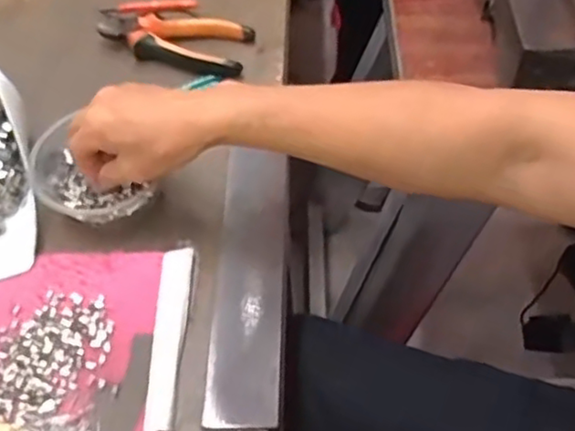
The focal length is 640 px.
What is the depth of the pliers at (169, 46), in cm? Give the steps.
Edge pixels: (100, 17), (251, 43)
True size across the view ≈ 15.1 cm
Size in pixels = sqrt((251 - 100)^2 + (43 - 17)^2) = 153 px
Depth = focal length * true size / size in pixels = 640 * 15.1 / 153 = 63.2 cm
